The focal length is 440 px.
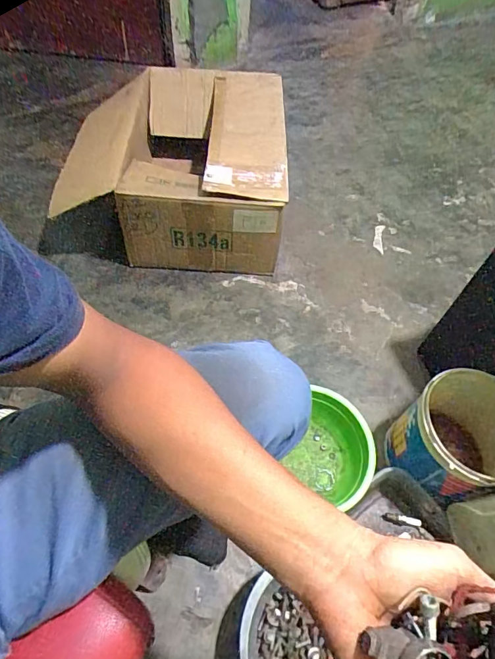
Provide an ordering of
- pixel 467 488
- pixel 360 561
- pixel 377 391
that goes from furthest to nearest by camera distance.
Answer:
pixel 377 391, pixel 467 488, pixel 360 561

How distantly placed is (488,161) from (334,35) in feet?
2.597

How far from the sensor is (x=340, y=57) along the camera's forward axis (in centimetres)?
172.6

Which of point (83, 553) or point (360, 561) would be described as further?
point (83, 553)

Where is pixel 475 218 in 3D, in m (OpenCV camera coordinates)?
(0.634, -0.309, 1.219)

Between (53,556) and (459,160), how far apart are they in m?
1.430

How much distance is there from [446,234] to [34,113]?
1.160 m

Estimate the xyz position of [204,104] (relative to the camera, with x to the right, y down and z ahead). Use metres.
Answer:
(-0.104, -0.546, 1.062)

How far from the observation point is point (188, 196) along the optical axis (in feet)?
2.768

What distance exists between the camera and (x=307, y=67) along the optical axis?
155.7 cm

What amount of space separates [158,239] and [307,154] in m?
0.652

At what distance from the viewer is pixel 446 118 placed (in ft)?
4.833

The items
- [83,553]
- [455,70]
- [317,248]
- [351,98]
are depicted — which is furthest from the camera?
[455,70]

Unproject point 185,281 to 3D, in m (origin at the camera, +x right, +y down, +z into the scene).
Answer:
(-0.144, -0.112, 1.015)

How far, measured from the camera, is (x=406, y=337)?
993 millimetres

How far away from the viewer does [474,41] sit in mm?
1838

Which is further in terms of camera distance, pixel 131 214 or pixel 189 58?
pixel 189 58

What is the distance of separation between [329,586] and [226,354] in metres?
0.213

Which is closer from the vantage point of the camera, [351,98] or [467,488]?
[467,488]

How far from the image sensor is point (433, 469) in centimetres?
70.3

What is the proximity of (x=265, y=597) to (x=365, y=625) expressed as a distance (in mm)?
480

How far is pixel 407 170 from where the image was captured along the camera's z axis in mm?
1317

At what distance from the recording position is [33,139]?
116.8 centimetres
